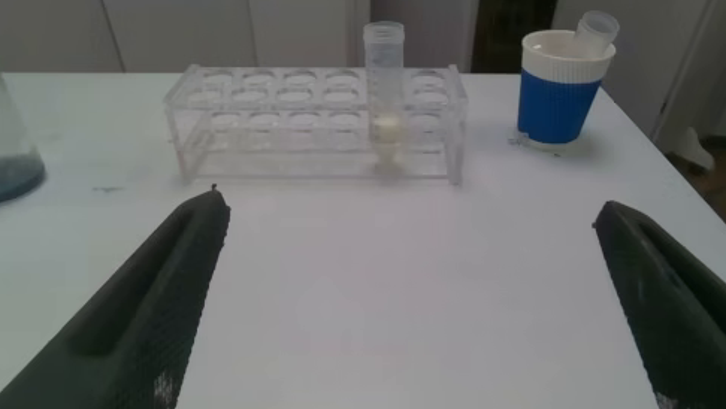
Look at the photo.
From the viewpoint of this photo, the point at (309,251) is 0.348 m away.
The estimated depth of the point at (714,85) from the camera is 1.601 m.
The camera's distance to the point at (693,30) comes out to 1.383 m.
